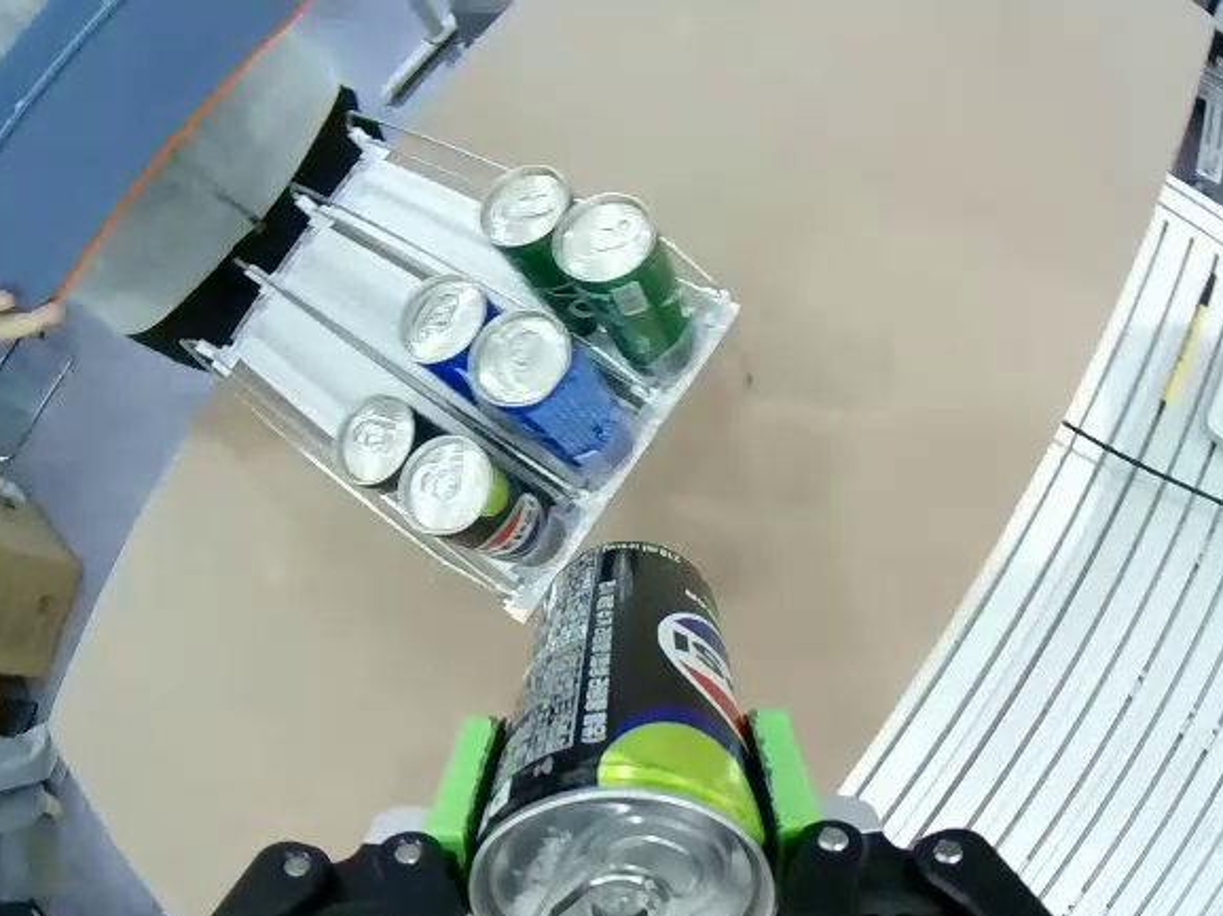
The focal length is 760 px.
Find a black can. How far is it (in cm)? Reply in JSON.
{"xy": [621, 815], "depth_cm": 10.4}
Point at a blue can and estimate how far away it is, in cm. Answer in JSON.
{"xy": [532, 375], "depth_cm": 36.0}
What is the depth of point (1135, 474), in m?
0.523
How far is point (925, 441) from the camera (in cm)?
44.2
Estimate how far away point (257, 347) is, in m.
0.590
